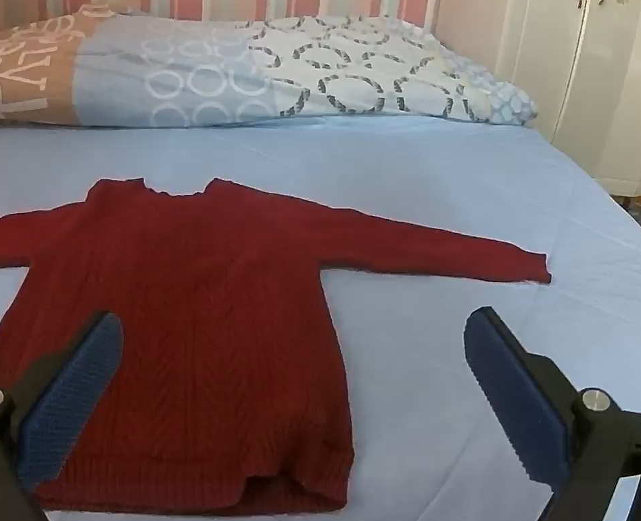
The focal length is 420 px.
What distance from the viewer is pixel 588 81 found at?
4.573 ft

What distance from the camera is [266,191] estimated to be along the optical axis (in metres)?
0.73

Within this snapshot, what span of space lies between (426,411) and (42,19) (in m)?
2.11

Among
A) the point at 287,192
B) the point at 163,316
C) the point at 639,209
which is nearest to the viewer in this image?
the point at 163,316

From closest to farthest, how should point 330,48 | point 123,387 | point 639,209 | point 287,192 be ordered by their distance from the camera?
point 123,387 → point 287,192 → point 330,48 → point 639,209

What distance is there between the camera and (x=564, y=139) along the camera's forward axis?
1559 mm

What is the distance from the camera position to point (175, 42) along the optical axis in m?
0.95

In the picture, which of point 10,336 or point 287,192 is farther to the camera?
point 287,192

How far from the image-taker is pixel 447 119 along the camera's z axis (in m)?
1.05

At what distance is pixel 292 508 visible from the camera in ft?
1.07

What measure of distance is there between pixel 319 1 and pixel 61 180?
1.46m

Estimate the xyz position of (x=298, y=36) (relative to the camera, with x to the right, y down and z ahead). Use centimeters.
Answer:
(-5.8, -65.2, 110.2)

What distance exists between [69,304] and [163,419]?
210mm

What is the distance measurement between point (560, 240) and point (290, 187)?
0.52 m

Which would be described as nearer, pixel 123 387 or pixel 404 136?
pixel 123 387

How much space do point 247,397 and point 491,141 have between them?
919 millimetres

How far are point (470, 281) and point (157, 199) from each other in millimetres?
514

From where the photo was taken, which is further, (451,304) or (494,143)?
(494,143)

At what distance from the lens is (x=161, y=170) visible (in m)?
0.75

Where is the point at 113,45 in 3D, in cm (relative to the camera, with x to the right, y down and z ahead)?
(-53.1, -53.6, 87.0)

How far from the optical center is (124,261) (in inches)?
20.98

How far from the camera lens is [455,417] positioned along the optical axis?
42.4cm

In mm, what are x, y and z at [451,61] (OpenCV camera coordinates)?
(439, -627, 1203)
